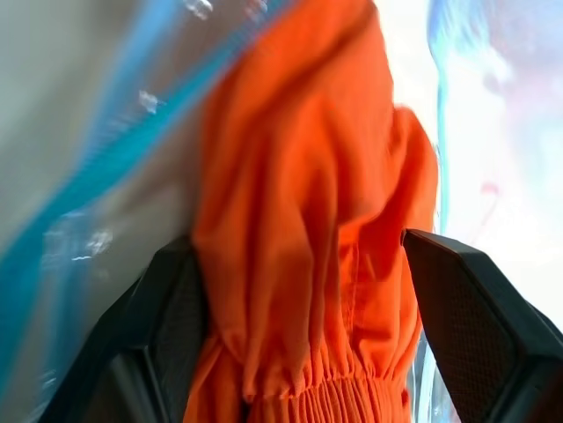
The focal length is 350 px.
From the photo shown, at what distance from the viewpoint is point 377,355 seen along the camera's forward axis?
0.109m

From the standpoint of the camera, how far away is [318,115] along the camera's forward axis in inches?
3.41

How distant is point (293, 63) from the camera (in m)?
0.085

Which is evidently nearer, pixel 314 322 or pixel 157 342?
pixel 157 342

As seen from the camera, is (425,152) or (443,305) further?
(425,152)

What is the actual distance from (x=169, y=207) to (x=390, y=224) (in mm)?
70

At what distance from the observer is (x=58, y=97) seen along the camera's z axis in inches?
2.92

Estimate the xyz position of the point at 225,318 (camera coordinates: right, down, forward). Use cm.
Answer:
(-1.2, 2.5, 8.1)

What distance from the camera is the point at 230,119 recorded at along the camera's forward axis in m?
0.080

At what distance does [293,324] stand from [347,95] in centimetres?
6.0

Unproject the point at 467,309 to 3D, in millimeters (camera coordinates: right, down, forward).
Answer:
(38, 20, 70)

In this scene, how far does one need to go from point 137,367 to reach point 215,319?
26 mm

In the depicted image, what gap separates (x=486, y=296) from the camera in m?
0.065

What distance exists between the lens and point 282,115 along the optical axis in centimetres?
8.2

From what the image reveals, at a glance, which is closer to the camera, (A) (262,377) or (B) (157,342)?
(B) (157,342)

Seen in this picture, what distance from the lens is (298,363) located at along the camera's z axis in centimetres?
8.8

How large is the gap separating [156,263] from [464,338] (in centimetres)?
6.5

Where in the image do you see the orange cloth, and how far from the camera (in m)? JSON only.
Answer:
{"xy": [308, 176], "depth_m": 0.088}
